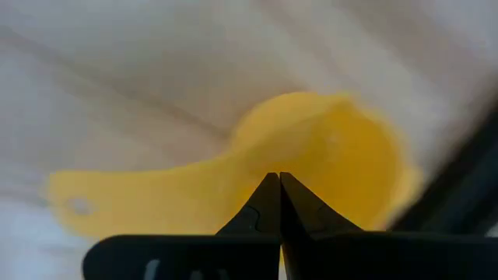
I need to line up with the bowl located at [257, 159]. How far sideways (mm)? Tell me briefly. Around 8 mm left.
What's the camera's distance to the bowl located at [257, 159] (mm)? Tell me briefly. Close to 149 mm.
